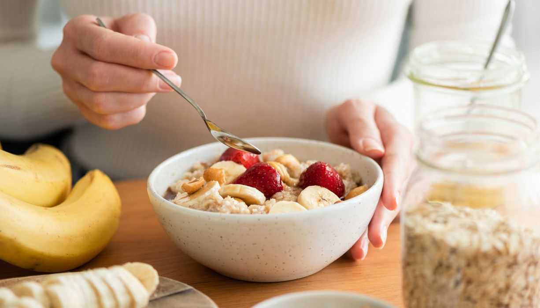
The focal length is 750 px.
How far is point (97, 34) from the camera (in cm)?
54.1
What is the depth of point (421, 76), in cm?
62.9
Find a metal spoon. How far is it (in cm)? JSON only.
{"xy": [210, 126], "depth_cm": 55.1}
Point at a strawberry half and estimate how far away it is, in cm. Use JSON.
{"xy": [261, 179], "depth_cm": 48.9}
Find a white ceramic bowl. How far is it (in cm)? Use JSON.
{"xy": [268, 231], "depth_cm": 44.2}
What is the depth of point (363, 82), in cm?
78.6
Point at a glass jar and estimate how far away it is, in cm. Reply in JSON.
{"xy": [465, 75], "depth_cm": 60.9}
